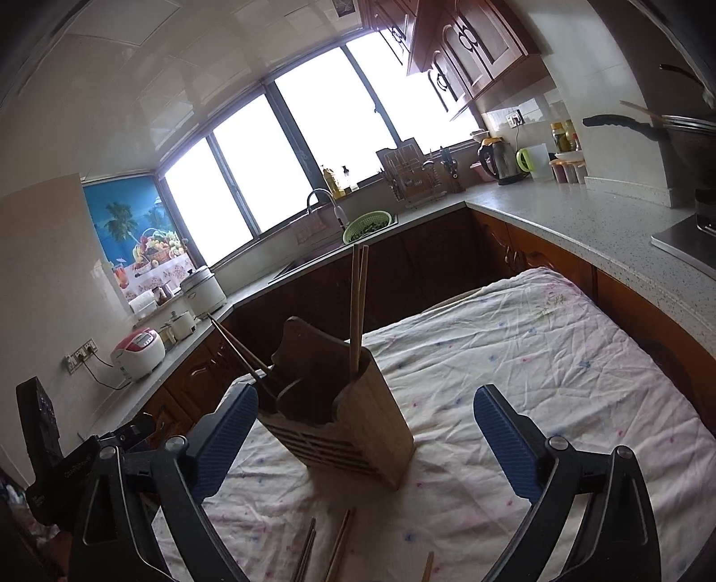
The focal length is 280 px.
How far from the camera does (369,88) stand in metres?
1.548

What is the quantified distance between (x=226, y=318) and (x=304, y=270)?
21.83 inches

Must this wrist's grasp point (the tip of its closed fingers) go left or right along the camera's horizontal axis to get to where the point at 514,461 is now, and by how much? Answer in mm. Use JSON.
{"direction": "right", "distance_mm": 48}

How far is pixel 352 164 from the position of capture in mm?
1821

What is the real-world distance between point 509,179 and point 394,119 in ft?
3.399

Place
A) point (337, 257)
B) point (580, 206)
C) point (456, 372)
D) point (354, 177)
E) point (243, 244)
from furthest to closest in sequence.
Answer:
point (243, 244) → point (354, 177) → point (337, 257) → point (580, 206) → point (456, 372)

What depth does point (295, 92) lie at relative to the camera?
160.6cm

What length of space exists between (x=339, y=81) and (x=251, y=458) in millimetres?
2268

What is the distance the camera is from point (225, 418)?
84 mm

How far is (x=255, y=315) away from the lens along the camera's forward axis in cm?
155.3

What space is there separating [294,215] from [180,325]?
3.828 feet

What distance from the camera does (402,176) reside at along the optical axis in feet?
4.894

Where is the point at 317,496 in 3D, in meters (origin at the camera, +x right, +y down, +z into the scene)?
(-0.054, 0.221, 0.265)

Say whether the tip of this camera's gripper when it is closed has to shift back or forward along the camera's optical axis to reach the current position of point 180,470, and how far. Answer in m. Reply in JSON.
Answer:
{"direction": "back", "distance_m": 0.075}

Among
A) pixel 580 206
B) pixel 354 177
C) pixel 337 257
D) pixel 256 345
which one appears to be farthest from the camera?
pixel 354 177

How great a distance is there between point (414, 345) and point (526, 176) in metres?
1.232

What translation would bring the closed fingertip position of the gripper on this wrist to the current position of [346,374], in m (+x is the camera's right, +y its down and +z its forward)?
(-0.017, 0.027, 0.124)

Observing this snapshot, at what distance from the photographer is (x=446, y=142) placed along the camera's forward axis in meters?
1.661

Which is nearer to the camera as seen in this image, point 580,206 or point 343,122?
point 580,206

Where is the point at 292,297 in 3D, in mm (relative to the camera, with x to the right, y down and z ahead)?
(-391, -57, 1477)

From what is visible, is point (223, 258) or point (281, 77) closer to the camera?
point (281, 77)

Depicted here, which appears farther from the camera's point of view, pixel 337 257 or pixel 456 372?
pixel 337 257

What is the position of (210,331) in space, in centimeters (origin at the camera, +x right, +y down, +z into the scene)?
(-82.2, 12.9, 131.5)

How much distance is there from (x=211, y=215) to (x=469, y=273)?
2116 millimetres

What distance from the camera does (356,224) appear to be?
5.250 feet

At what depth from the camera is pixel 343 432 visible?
203 mm

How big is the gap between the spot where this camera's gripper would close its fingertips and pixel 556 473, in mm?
94
